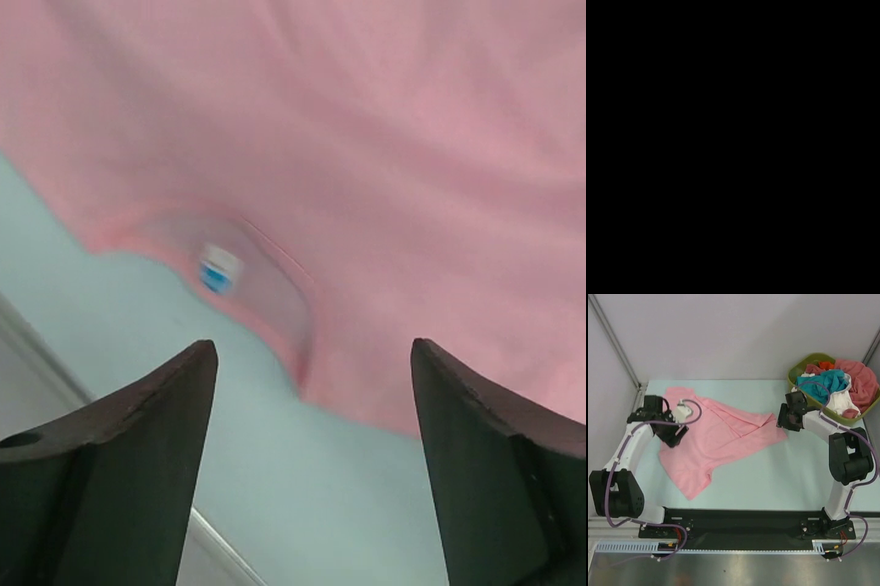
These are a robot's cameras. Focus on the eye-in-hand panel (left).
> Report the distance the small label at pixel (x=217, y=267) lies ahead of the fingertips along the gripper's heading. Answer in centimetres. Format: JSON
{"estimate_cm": 13.5}
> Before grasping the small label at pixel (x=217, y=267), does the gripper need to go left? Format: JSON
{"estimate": true}
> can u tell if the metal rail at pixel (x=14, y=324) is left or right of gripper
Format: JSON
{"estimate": "left"}
